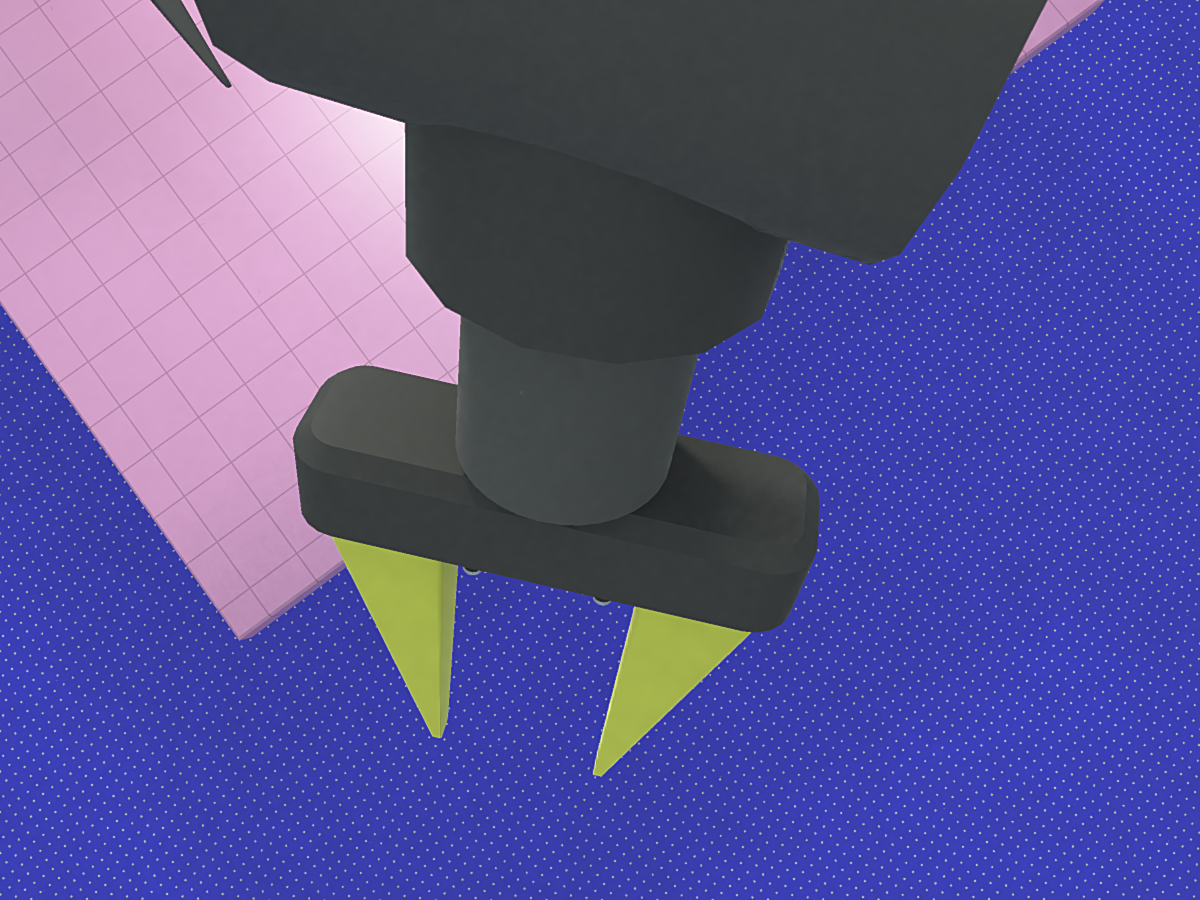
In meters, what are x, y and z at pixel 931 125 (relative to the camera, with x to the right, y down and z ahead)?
(0.041, -0.040, 0.125)

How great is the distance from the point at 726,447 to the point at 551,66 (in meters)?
0.137

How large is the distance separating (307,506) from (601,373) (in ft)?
0.315

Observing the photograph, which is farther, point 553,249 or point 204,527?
point 204,527

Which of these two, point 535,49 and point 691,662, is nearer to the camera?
point 535,49

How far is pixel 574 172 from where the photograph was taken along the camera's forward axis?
0.153 meters

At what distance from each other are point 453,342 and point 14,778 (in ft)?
3.398

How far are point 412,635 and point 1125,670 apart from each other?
131.9 centimetres

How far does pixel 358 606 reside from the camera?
4.458 ft

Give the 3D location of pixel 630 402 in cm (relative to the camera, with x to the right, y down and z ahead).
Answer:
(0.6, -0.9, 20.3)

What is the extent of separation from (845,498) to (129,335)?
0.943 meters

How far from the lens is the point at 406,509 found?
0.795 feet

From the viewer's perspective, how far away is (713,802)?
4.387 feet

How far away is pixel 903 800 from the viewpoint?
1.338m

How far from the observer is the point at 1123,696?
135.2cm

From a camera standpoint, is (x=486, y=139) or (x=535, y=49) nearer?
(x=535, y=49)

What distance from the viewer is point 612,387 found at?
0.199 m

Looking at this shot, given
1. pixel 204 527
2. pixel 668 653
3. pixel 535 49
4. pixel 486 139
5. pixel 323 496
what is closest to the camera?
pixel 535 49

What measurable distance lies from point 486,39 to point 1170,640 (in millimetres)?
1483

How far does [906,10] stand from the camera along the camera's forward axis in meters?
0.117

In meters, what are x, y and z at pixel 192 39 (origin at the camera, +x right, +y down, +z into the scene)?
(-0.182, -0.183, 0.455)

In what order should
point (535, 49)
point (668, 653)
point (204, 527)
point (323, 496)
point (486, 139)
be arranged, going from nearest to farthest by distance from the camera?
1. point (535, 49)
2. point (486, 139)
3. point (323, 496)
4. point (668, 653)
5. point (204, 527)

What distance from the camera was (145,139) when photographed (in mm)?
735
